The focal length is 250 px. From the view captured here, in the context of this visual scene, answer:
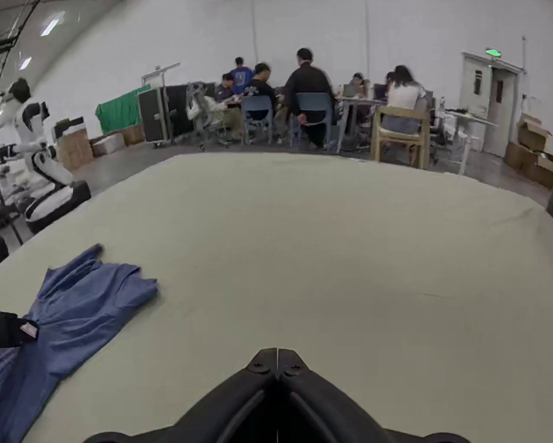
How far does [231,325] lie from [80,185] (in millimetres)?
2485

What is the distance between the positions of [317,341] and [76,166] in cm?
713.7

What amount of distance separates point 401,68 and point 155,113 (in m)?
4.487

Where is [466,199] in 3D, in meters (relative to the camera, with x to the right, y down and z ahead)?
(0.651, -0.096, 0.688)

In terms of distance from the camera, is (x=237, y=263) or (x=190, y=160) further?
(x=190, y=160)

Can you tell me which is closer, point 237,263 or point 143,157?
point 237,263

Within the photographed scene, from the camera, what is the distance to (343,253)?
47.0cm

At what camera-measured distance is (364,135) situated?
3.913 m

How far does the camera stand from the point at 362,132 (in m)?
3.884

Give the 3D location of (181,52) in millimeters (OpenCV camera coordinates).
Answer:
(-2624, -4861, 5661)

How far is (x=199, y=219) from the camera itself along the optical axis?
637mm

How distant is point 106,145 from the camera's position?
18.899ft

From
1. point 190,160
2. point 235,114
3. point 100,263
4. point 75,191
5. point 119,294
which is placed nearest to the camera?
point 119,294

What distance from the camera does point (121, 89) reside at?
693.3cm

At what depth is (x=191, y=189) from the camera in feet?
2.767

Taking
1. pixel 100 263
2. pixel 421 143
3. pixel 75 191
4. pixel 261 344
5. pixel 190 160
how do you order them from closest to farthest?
pixel 261 344 < pixel 100 263 < pixel 190 160 < pixel 75 191 < pixel 421 143

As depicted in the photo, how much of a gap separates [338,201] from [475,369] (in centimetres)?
53.2

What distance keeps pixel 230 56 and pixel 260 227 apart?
6478 millimetres

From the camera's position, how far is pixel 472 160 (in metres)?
3.600

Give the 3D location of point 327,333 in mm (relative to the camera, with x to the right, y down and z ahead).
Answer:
(71, 153, 312)

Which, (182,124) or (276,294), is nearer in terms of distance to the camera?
(276,294)

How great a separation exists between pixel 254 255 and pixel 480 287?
452 mm

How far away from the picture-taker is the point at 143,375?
254 millimetres
